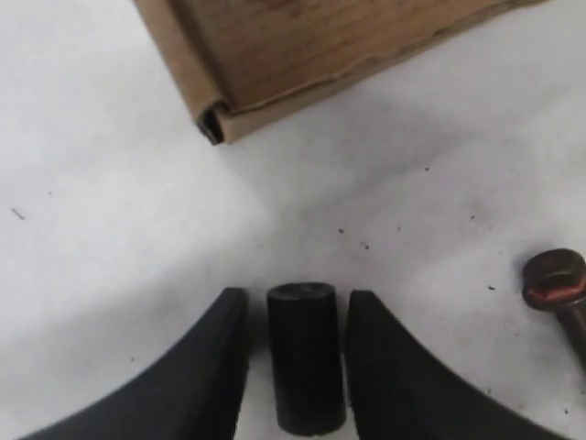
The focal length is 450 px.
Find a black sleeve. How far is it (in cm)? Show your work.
Pixel: (307, 362)
Edges: (272, 362), (340, 356)
Size in the image = sqrt((340 - 272)**2 + (362 - 356)**2) = 68 px
Actual size ~ 1.6 cm
Depth = focal length * actual size / size in the image = 450 * 1.6 / 68 = 10.6 cm
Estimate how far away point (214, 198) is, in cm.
12.8
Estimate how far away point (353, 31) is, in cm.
13.2
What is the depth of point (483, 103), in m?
0.137
